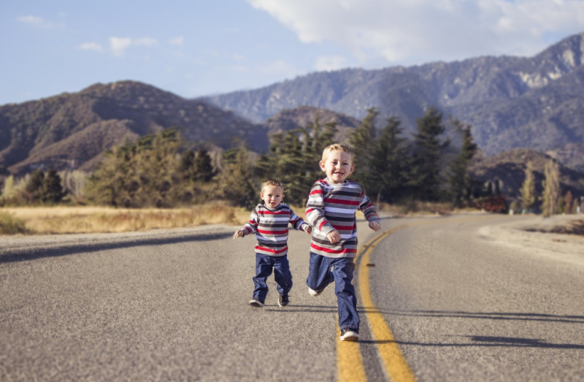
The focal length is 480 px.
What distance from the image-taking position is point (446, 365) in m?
3.14

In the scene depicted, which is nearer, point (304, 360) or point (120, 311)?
point (304, 360)

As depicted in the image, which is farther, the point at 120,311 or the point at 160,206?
the point at 160,206

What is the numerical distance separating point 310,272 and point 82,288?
9.13 feet

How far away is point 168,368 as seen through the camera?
9.57 ft

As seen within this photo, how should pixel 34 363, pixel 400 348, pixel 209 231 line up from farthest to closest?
1. pixel 209 231
2. pixel 400 348
3. pixel 34 363

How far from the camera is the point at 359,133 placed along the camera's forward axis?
5034cm

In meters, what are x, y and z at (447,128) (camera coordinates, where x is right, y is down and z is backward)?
(25.43, -10.25, -77.94)

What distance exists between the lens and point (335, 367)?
3.03 metres

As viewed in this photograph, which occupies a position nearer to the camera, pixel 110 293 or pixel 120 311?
pixel 120 311

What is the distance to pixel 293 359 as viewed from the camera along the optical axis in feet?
10.3

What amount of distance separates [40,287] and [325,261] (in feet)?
11.1

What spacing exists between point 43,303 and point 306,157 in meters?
33.4

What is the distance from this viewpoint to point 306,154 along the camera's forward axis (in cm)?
3781

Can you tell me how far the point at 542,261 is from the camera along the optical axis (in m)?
10.4

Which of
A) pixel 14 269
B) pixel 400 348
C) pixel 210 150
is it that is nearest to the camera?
pixel 400 348

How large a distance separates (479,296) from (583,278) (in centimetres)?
312

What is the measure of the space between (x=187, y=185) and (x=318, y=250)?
3900 cm

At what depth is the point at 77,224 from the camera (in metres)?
17.0

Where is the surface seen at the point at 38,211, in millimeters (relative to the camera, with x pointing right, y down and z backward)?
(-17761, 1431, -33438)

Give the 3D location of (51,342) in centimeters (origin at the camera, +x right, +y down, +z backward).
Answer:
(-171, 108, -339)

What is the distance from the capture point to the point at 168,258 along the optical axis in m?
8.20

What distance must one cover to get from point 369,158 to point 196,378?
5013 centimetres
